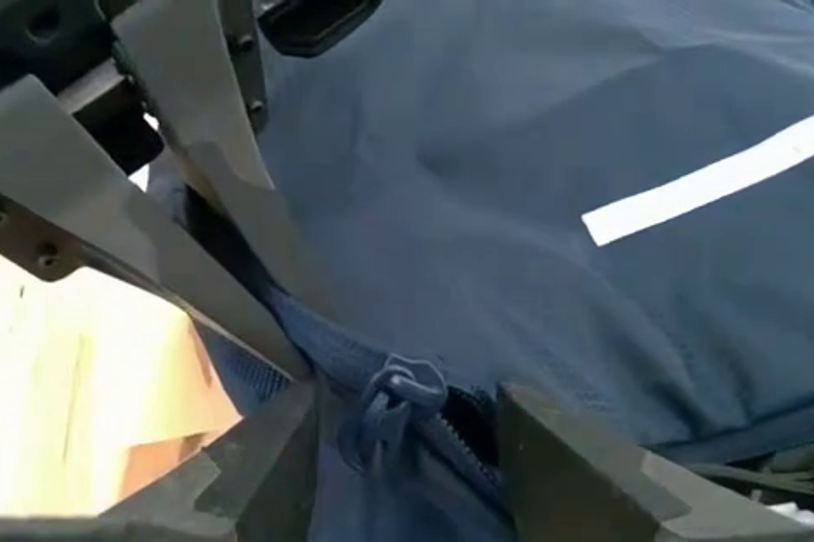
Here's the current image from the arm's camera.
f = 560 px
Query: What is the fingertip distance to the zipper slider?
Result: 0.3 cm
